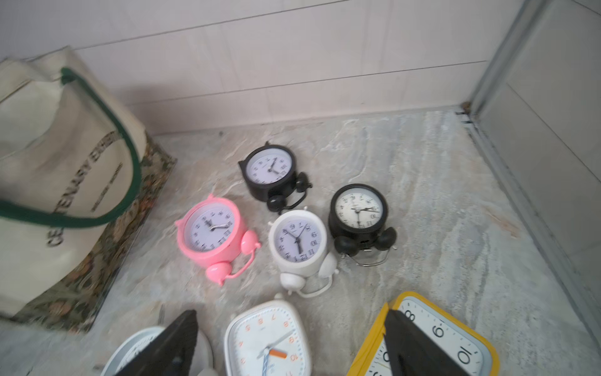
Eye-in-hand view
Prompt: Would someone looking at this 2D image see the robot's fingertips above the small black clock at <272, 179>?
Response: No.

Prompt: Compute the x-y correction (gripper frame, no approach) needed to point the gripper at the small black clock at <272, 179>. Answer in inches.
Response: Left: 1.6 inches and down: 2.5 inches.

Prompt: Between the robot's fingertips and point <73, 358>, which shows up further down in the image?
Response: Point <73, 358>.

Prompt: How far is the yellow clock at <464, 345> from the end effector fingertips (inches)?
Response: 10.2 inches.

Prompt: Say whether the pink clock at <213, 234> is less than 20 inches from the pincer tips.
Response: Yes.

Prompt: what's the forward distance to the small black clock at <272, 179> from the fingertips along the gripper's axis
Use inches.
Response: 12.0 inches.

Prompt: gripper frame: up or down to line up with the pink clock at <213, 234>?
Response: Down.

